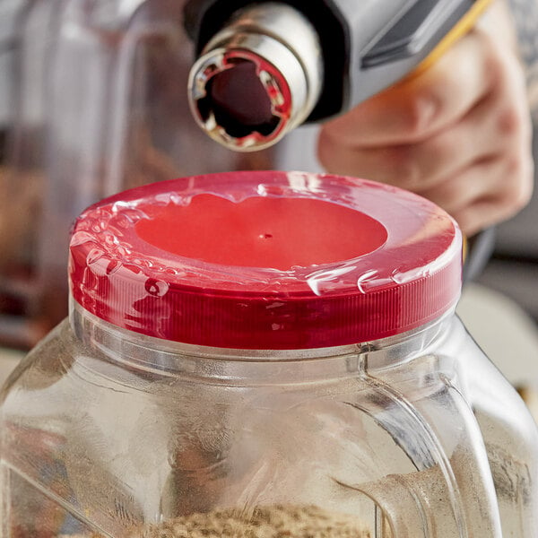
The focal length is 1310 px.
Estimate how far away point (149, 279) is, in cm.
35.5
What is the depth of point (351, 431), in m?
0.371
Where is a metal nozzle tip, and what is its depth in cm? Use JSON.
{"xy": [239, 99], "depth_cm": 42.8}
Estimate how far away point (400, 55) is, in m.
0.477
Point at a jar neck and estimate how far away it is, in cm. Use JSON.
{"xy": [252, 359], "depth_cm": 36.1}
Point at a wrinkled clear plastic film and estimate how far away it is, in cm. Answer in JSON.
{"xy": [266, 260], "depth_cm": 36.8}
